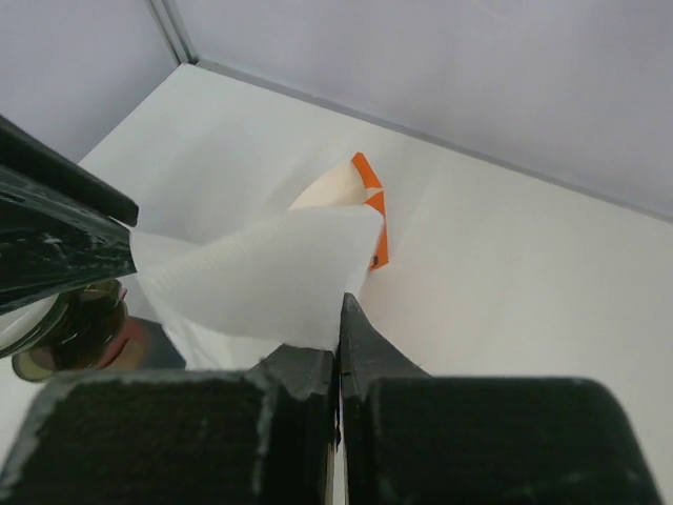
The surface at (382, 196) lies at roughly 39 cm from the camera.
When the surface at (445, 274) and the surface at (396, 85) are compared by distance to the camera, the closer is the surface at (445, 274).
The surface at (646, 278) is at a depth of 45 cm.
